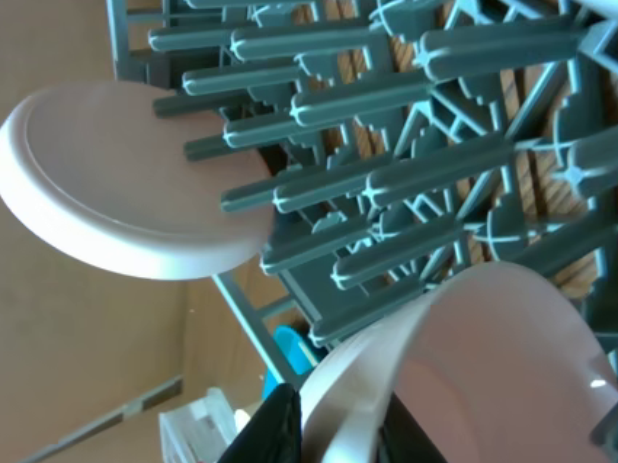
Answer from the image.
(1) Can you tell me which is farther away, the pale bowl seen at (498,359) or the spot at (229,349)?
Solution: spot at (229,349)
(2) Using depth, how far is the pale bowl seen at (498,359) from the spot at (178,111) in centimeters?
Solution: 30.5
(3) Give an estimate of the distance between the spot at (47,28) and the spot at (10,89). Answer in centimeters.
Solution: 6.5
(4) Which object has the greater depth, the spot at (19,185) or the spot at (10,89)?
Solution: spot at (10,89)
(5) What's the length of the vector from the spot at (19,185) to the spot at (229,349) in centimeters?
Solution: 46.1
(6) How far into the scene is the spot at (178,111), counting from the camera in centimeters?
Solution: 36.6
(7) Is the spot at (47,28) nearer to the point the photo was taken from than the spot at (134,167)?
Solution: No.
(8) If you measured straight from the spot at (169,302) to the spot at (134,167) with a ruler, what would you get in centimeters?
Solution: 58.2
